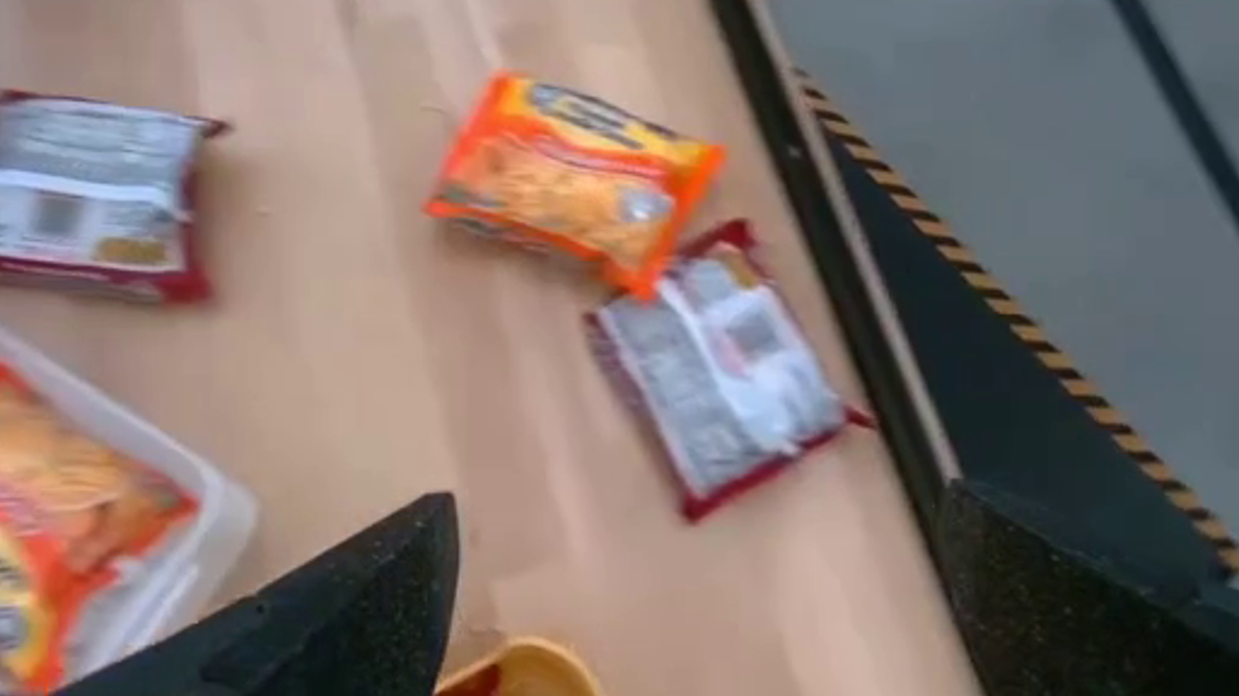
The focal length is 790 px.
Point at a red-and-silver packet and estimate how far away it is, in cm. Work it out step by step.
Position in the image: (78, 180)
Edge pixels: (75, 290), (94, 103)
Apparent span = sqrt((94 - 75)^2 + (290 - 103)^2) = 188 px
True span ≈ 10.9 cm
Depth = focal length * true span / apparent span = 790 * 10.9 / 188 = 45.8 cm
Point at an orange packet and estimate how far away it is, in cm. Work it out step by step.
Position in the image: (571, 180)
Edge pixels: (460, 135), (683, 222)
Apparent span = sqrt((683 - 460)^2 + (222 - 135)^2) = 239 px
True span ≈ 14.2 cm
Depth = focal length * true span / apparent span = 790 * 14.2 / 239 = 46.9 cm
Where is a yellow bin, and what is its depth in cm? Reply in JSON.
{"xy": [551, 692], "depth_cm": 36.5}
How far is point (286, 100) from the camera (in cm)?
49.5
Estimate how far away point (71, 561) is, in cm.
37.1
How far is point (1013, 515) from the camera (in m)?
0.09
